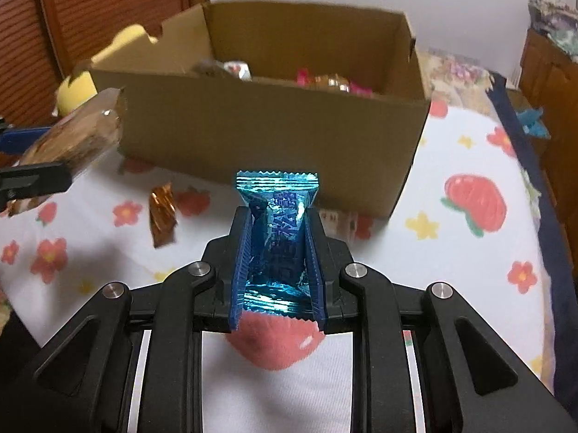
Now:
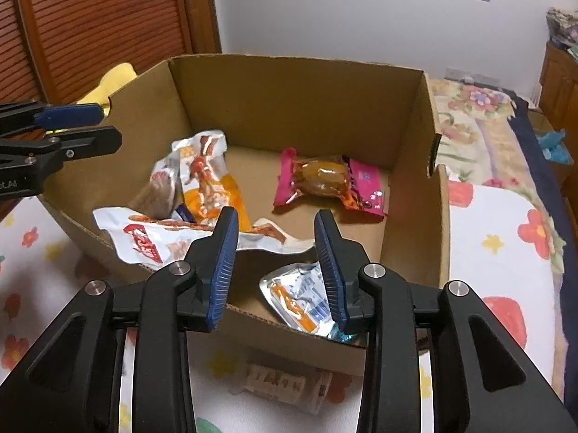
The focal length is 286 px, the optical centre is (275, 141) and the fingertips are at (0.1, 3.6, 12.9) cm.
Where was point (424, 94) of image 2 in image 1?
[405, 31]
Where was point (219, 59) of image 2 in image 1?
[247, 3]
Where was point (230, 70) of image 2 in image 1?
[255, 13]
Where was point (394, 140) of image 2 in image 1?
[382, 67]
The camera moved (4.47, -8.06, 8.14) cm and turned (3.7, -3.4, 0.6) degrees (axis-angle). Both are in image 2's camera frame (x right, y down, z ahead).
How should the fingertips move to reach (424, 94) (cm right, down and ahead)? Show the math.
In image 1: (405, 31)
Lens distortion: too large to triangulate
Depth ≈ 21.1 cm
Right of the camera ≈ 12.3 cm
Down from the camera ≈ -3.9 cm
Offset = (right, down, depth) − fingertips = (12.3, -3.9, 21.1) − (0.1, 3.6, 12.9) = (12.2, -7.5, 8.2) cm
Between the fingers? no
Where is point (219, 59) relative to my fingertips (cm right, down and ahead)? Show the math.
In image 1: (247, 3)
Lens distortion: large, but it mostly cancels out here
Without the rotation = (247, 3) rotated by (-3.7, 3.4, -0.6) degrees = (263, 26)
Parallax in x = 263 − 219 = 44 px
Pixels from centre = 263 − 275 = -12 px
Depth = (focal length × move right − pixels from centre × move ahead) / parallax = (286 × 4.47 − (-12) × 8.14) / 44 = (1278.42 − (-97.68)) / 44 = 1376.1 / 44 = 31.3 cm
Right of the camera ≈ -6.4 cm
Down from the camera ≈ -9.4 cm
Offset = (right, down, depth) − fingertips = (-6.4, -9.4, 31.3) − (0.1, 3.6, 12.9) = (-6.5, -13.0, 18.4) cm
Between the fingers? no
